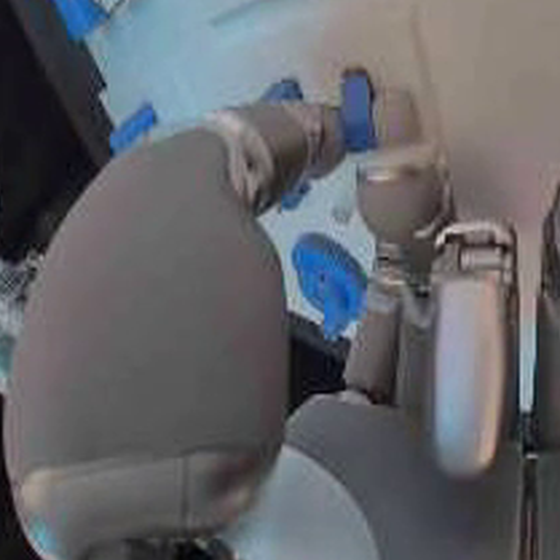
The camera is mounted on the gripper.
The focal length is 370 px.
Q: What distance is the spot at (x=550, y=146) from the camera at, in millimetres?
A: 95 mm
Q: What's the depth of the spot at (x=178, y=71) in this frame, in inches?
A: 8.4 in
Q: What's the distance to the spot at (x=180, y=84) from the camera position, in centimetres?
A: 21.9 cm
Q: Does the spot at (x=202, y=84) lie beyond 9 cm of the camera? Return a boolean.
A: true
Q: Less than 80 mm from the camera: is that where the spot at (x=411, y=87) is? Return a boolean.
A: false
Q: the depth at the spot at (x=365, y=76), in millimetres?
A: 120 mm
